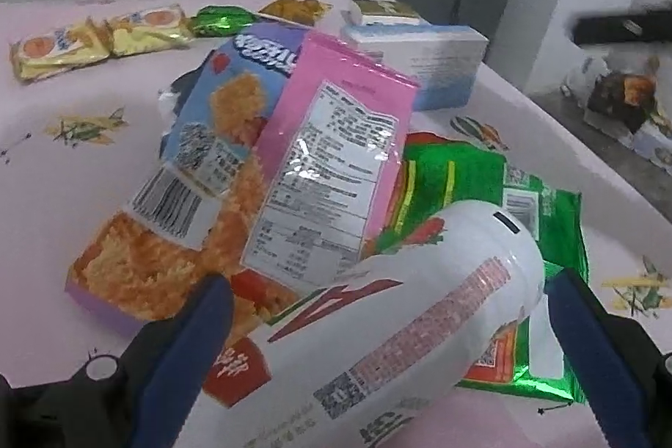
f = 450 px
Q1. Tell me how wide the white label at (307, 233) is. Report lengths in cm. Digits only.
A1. 5.1

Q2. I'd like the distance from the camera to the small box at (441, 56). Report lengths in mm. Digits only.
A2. 358

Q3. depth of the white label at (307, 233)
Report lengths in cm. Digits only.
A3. 21.9

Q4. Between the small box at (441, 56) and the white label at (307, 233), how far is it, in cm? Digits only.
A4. 20.0

